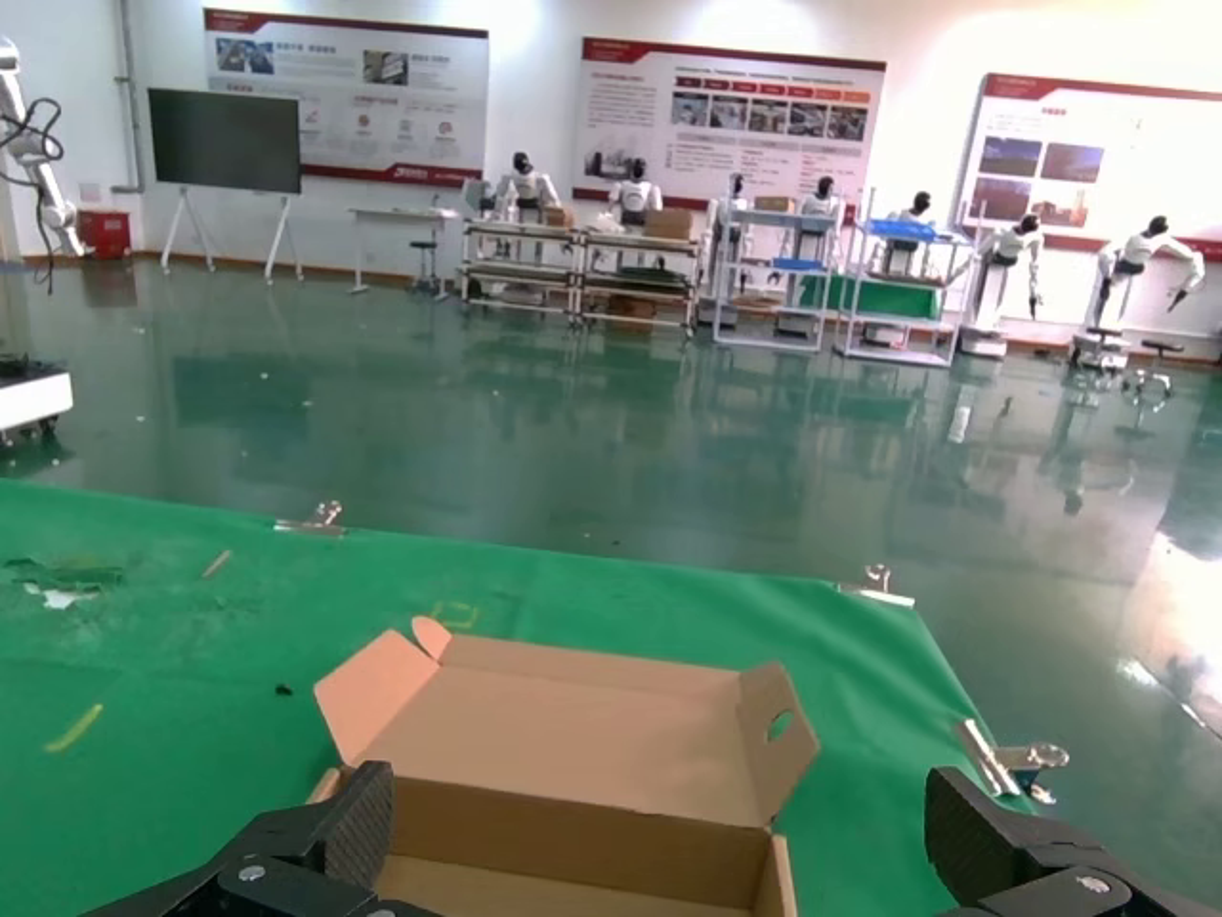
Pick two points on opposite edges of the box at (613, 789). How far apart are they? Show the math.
True span ~ 25.6 cm
Edges: (339, 754), (780, 811)
Span in pixels = sqrt((780 - 339)**2 + (811 - 754)**2) = 445 px
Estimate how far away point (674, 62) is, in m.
5.482
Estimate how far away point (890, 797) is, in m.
0.481
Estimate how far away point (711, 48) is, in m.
5.428
